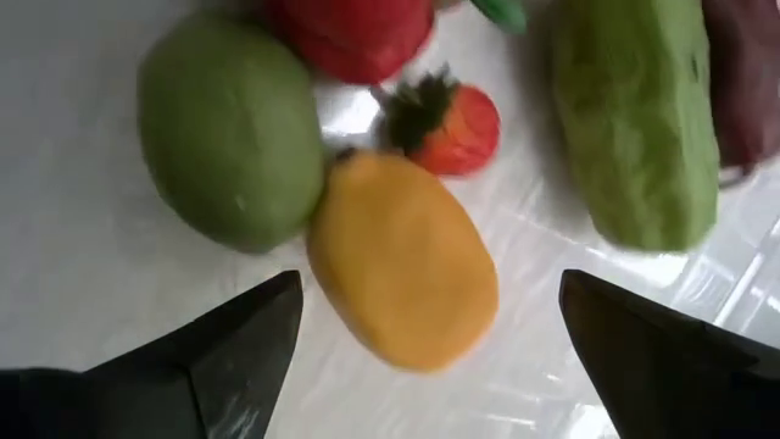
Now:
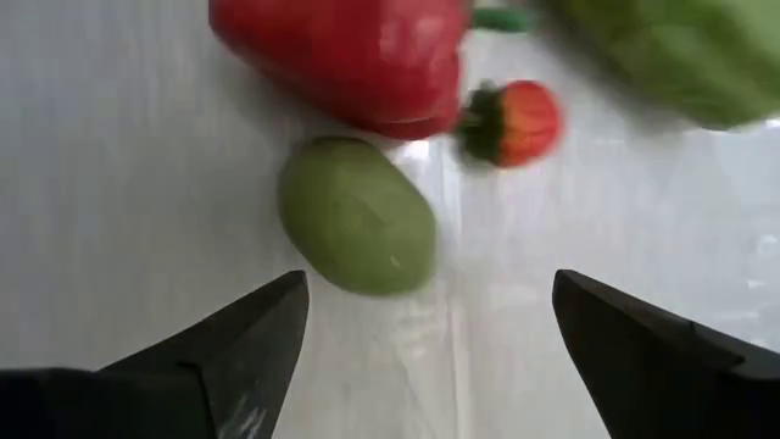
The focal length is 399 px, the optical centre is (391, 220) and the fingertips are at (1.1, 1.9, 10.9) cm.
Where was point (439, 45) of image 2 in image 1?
out of view
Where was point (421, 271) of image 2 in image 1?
[270, 231]
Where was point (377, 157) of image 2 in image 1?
[295, 76]
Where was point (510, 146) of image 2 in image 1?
[434, 145]
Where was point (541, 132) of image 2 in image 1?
[472, 150]
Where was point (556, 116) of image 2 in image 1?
[493, 145]
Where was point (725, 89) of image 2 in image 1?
[636, 210]
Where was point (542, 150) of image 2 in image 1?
[463, 170]
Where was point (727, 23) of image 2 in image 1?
[670, 154]
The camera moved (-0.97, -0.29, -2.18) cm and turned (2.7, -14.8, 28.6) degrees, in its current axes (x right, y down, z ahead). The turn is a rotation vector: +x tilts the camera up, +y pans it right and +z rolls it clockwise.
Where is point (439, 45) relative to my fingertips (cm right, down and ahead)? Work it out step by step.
Match in image 1: out of view, so can't triangulate
Depth ≈ 10.5 cm
Right of the camera = (x - centre x) * depth / focal length = (439 - 391) * 10.5 / 399 = 1.3 cm
Down from the camera = (y - centre y) * depth / focal length = (45 - 220) * 10.5 / 399 = -4.6 cm
Offset = (right, down, depth) - fingertips = (1.3, -4.6, 10.5) - (1.1, 1.9, 10.9) = (0.2, -6.5, -0.4) cm
Would closing now pinch that exact spot? no
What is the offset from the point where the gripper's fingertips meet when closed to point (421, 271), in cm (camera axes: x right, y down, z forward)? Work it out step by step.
Match in image 1: (270, 231)
Lens distortion: small
Without the rotation = (270, 231) rotated by (-2.7, 14.8, -28.6) degrees = (396, 278)
Parallax in x = 396 - 421 = -25 px
Pixels from centre = 396 - 391 = 5 px
Depth = (focal length * move right - pixels from centre * move ahead) / parallax = (399 * (-0.97) - 5 * (-2.18)) / (-25) = (-387.03 - (-10.9)) / (-25) = -376.13 / (-25) = 15.0 cm
Right of the camera = (x - centre x) * depth / focal length = (421 - 391) * 15.0 / 399 = 1.1 cm
Down from the camera = (y - centre y) * depth / focal length = (271 - 220) * 15.0 / 399 = 1.9 cm
Offset = (right, down, depth) - fingertips = (1.1, 1.9, 15.0) - (1.1, 1.9, 10.9) = (0.0, 0.0, 4.1) cm
Would closing now pinch that exact spot? no
